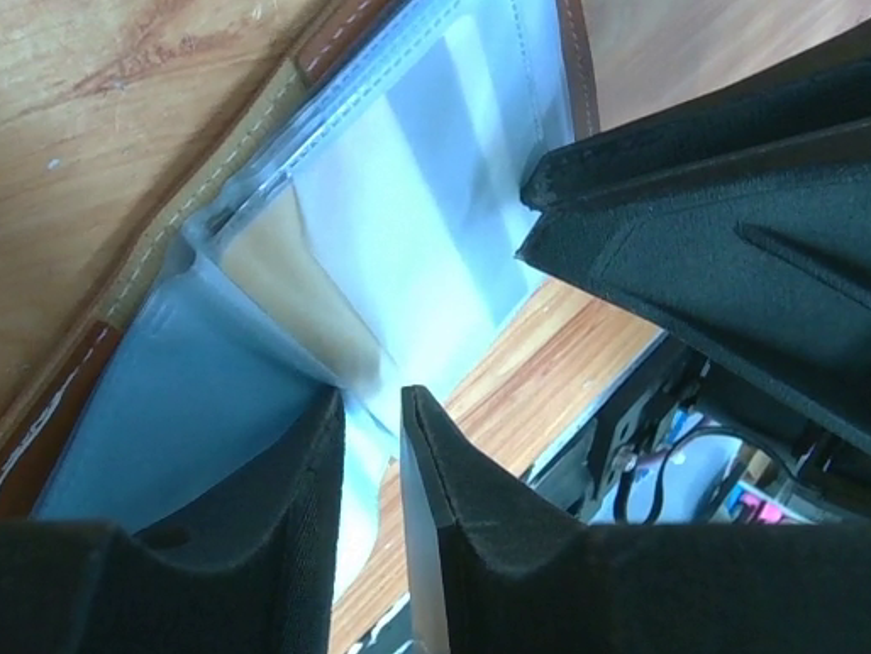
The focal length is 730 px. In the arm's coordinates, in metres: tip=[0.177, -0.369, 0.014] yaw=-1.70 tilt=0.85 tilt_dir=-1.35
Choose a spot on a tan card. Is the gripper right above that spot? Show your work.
Tan card: pixel (292, 287)
Spot straight below the gripper: (355, 385)
Offset right in the image ≈ -0.015 m
Offset up in the image ≈ 0.032 m
Image right, in the arm's axes = (cos(yaw), sin(yaw)) = (cos(-1.70), sin(-1.70)) = (-0.129, -0.992)
Image up, in the arm's axes = (-sin(yaw), cos(yaw)) = (0.992, -0.129)
Move = offset right * image right + offset up * image up = -0.015 * (-0.129, -0.992) + 0.032 * (0.992, -0.129) = (0.034, 0.011) m
Target = tip + move = (0.177, -0.369) + (0.034, 0.011) = (0.211, -0.358) m
Distance to move = sqrt(0.034^2 + 0.011^2) = 0.036 m
Lined up (within 0.02 m)? 0.036 >= 0.02, so no
